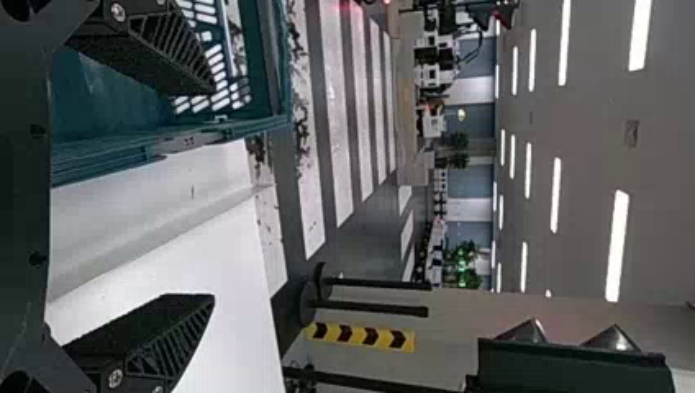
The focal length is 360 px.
### Which one is more in the foreground, the crate @ 172,143 or pixel 264,307?
The crate @ 172,143

### Say the depth of pixel 456,28. Roughly is fine.
917 cm

### Is pixel 294,69 less than 200 cm from the camera? Yes or no?
No

### Give the depth of pixel 13,234 relative to the camera. Roughly is fine.
11 cm

### Pixel 374,275 closer than 900 cm to the lens? Yes or no?
Yes

### distance camera pixel 518,271
Roughly is fine.
868 cm

